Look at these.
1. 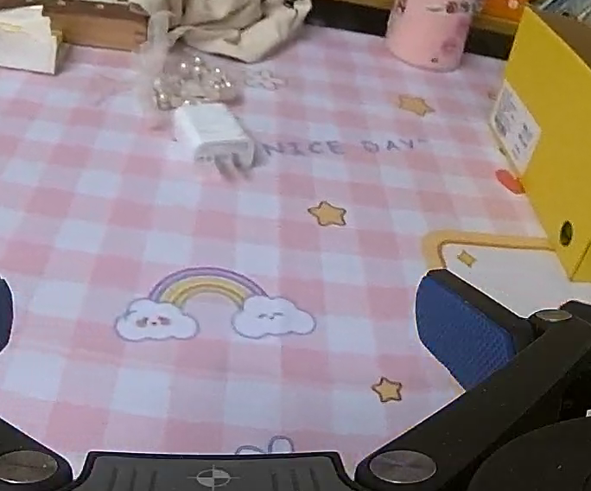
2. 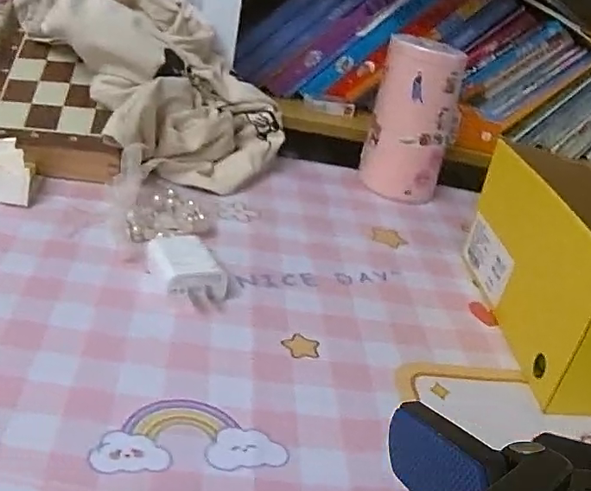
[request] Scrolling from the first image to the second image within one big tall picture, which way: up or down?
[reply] Up
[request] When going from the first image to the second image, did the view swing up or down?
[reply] Up
